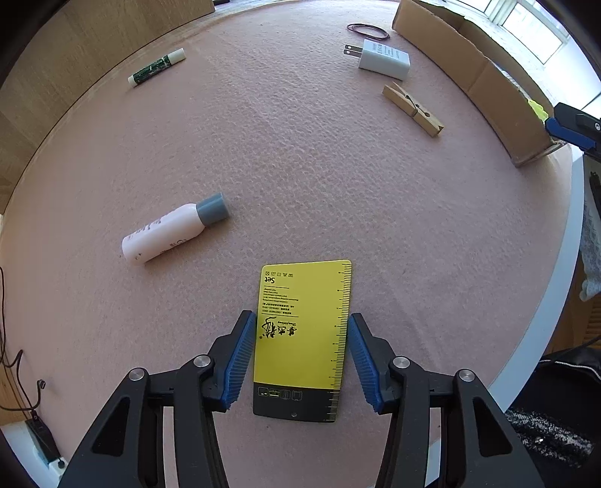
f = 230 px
[request] distance camera the pink mat at x=338, y=180
A) 4.9cm
B) 14.1cm
C) 8.3cm
D) 23.9cm
[reply] B)
[request] What depth does the camera see the yellow card at x=304, y=293 at?
A) 12.6cm
B) 5.8cm
[reply] A)
[request] Distance of the yellow card at x=304, y=293 relative to the pink mat at x=338, y=180?
A) 7.4cm
B) 28.7cm
C) 14.6cm
[reply] A)
[request] Need depth of pixel x=298, y=270 from the camera.
A) 3.6cm
B) 12.9cm
C) 24.4cm
D) 6.8cm
[reply] B)
[request] How far does pixel x=286, y=310 lie from the point of view of this shot?
A) 3.1cm
B) 25.1cm
C) 6.2cm
D) 12.4cm
[reply] D)
[request] What depth does the camera see pixel x=476, y=350 at?
A) 12.6cm
B) 20.3cm
[reply] A)
[request] From the camera, how far is pixel x=479, y=219?
A) 2.9cm
B) 8.4cm
C) 14.1cm
D) 4.9cm
[reply] C)
